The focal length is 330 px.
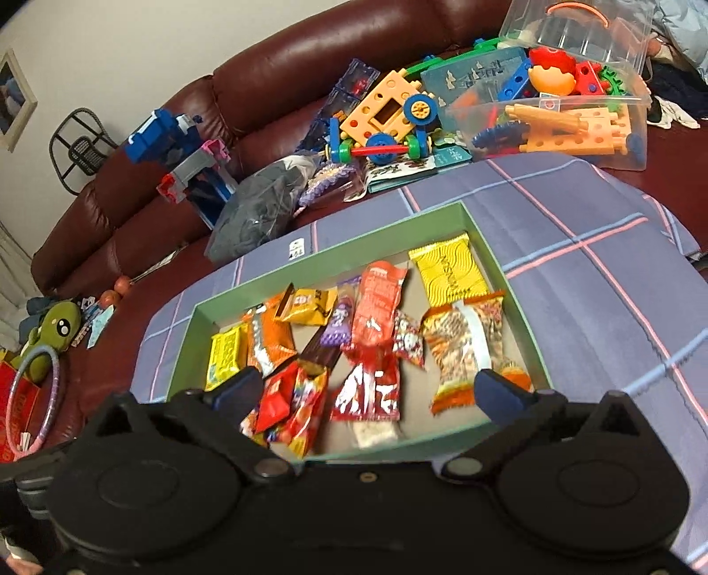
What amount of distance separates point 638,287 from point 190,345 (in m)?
0.526

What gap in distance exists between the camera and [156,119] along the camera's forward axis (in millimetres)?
529

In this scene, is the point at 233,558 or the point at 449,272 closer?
the point at 233,558

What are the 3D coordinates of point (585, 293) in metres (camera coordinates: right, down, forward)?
(0.209, 0.002, 0.265)

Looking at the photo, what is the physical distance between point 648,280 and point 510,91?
0.480 meters

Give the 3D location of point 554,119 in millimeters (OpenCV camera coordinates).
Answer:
(316, -292, 434)

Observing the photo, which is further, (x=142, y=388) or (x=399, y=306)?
(x=142, y=388)

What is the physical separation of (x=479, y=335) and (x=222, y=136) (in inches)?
38.90

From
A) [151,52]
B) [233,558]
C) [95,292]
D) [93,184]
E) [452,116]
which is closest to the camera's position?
[233,558]

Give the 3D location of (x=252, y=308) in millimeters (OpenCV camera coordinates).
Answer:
(-151, 22, 420)

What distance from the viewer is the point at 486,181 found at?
448 mm

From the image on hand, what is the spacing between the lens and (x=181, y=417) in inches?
2.74

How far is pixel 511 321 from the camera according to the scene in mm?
263

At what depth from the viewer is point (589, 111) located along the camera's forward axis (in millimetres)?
379

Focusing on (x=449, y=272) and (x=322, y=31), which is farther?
(x=322, y=31)

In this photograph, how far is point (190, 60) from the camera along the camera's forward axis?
2.675 feet

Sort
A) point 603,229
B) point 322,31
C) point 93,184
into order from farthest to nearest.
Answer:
point 93,184, point 322,31, point 603,229

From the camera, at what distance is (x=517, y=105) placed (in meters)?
0.458

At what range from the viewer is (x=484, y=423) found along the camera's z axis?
0.183 meters

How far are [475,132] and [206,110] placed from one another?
810 millimetres

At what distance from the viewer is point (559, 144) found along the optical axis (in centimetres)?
47.5

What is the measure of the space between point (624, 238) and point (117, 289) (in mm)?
1480

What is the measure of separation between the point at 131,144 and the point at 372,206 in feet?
1.833
